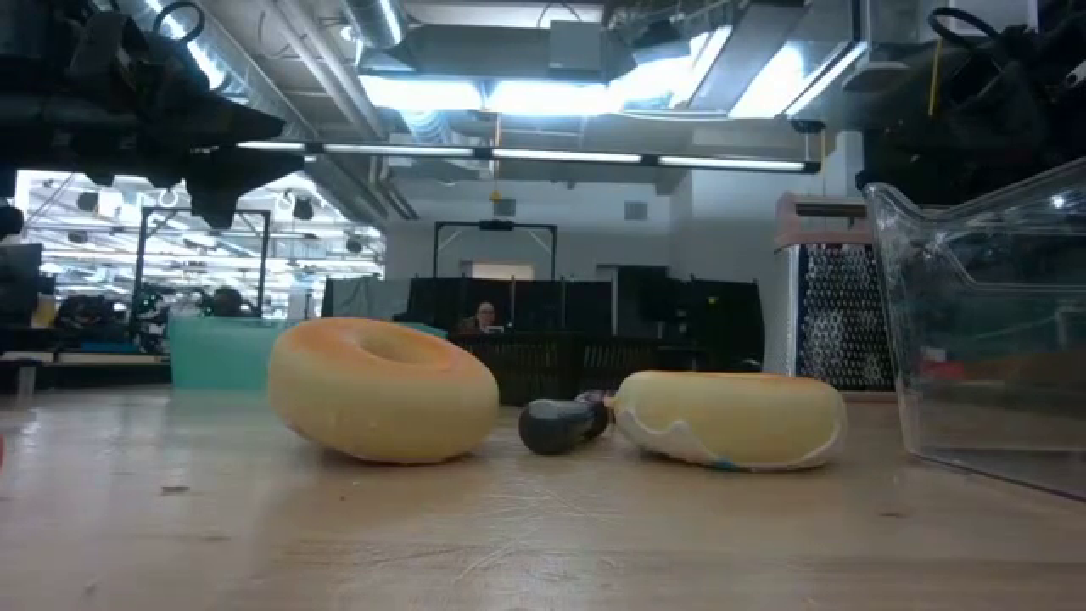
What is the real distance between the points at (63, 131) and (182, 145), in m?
0.083
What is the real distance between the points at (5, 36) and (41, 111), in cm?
5.8
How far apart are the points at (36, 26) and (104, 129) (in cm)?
9.1
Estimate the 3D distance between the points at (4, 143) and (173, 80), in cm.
12.7
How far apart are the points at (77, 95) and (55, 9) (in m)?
0.068
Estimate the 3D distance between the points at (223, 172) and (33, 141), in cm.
11.3
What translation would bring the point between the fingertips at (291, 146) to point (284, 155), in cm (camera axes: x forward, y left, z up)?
1.9, 1.4, -0.1
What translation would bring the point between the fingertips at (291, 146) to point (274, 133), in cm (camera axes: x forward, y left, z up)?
-2.5, 0.1, 0.3
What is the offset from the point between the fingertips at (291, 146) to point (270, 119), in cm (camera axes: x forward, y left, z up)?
-2.3, 0.4, 1.3
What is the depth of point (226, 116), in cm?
38.5
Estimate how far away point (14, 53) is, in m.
0.379
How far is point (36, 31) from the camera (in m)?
0.386
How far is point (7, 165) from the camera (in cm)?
39.5
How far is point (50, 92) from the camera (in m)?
0.387
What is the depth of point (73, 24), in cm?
40.4
